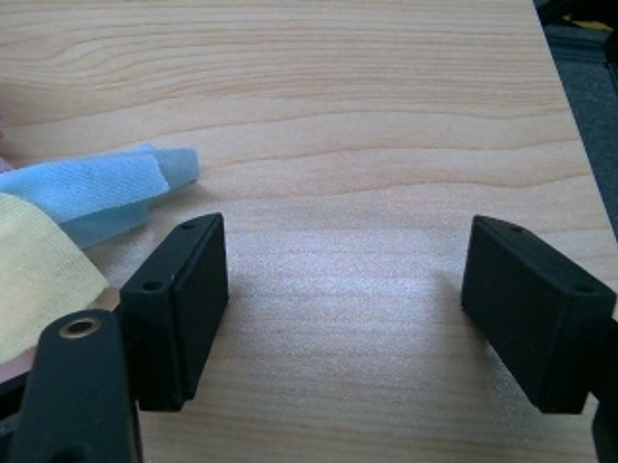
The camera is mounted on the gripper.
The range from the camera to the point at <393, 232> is 5 inches.
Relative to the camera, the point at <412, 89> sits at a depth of 6 inches.
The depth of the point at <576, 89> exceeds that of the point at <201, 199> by 36 inches.
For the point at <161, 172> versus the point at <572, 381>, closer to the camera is the point at <572, 381>.
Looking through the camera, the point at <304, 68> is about 6 inches away.
